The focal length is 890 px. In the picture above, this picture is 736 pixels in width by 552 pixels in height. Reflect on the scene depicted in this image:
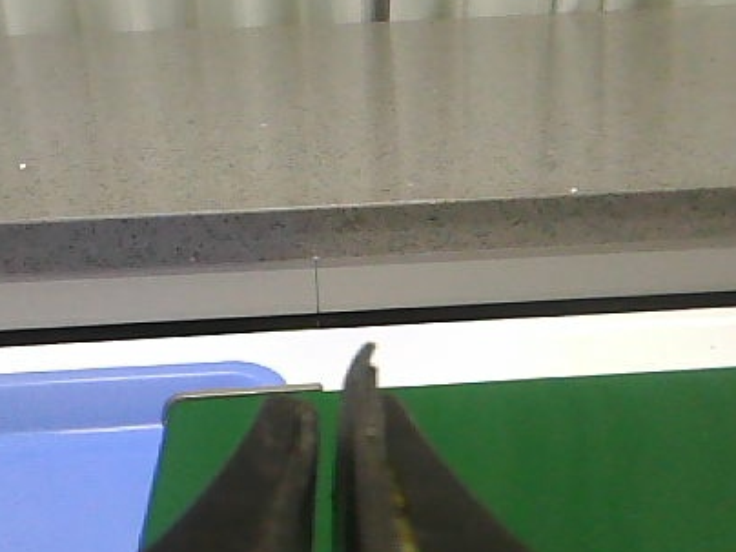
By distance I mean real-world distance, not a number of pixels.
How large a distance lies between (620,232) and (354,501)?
0.560 meters

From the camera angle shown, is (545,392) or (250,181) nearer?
(545,392)

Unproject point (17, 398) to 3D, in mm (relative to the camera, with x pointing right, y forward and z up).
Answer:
(-206, 523, -72)

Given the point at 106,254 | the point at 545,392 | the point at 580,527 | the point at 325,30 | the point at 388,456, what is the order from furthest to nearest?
the point at 325,30
the point at 106,254
the point at 545,392
the point at 580,527
the point at 388,456

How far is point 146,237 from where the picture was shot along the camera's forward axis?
23.46 inches

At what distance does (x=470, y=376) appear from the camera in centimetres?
58.0

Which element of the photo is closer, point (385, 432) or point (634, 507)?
point (385, 432)

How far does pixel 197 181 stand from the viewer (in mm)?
645

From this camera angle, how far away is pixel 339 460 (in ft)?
0.377

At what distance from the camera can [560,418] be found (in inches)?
16.76

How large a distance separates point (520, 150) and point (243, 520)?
636mm

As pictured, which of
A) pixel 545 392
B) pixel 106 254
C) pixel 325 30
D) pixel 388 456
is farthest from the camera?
pixel 325 30

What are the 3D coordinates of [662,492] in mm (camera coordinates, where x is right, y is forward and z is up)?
(121, 379, -89)

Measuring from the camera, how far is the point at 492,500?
14.91 inches

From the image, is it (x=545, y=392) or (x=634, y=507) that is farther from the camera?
(x=545, y=392)

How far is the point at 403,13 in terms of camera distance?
3.653 ft

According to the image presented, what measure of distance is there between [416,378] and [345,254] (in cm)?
10.0

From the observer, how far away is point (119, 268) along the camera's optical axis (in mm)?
606

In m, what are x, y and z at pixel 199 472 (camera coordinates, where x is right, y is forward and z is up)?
(-0.075, 0.397, -0.087)

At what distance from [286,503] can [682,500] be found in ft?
1.064

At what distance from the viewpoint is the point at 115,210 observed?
0.595m

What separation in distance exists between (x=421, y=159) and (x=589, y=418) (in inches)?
11.87

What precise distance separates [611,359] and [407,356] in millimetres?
133
